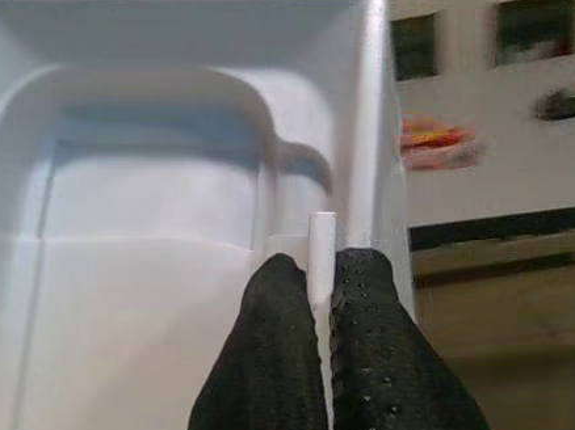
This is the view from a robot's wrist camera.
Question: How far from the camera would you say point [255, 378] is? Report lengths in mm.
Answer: Measured from the camera, point [255, 378] is 62 millimetres away.

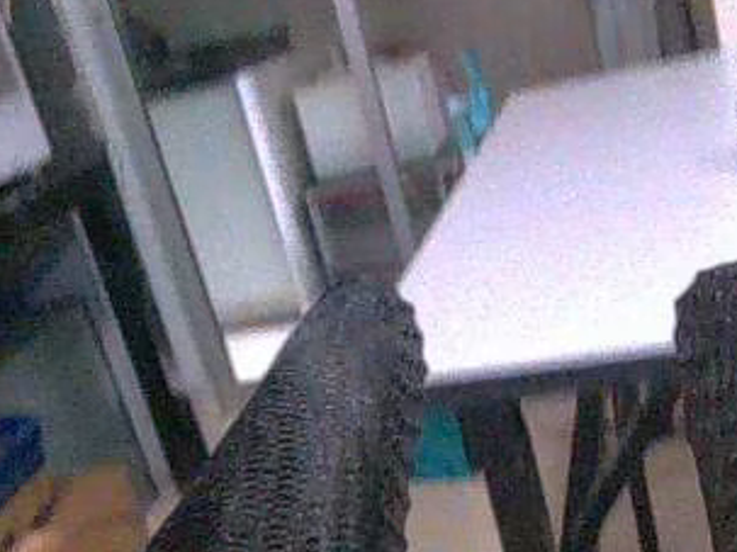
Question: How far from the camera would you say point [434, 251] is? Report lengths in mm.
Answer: Measured from the camera, point [434, 251] is 616 millimetres away.

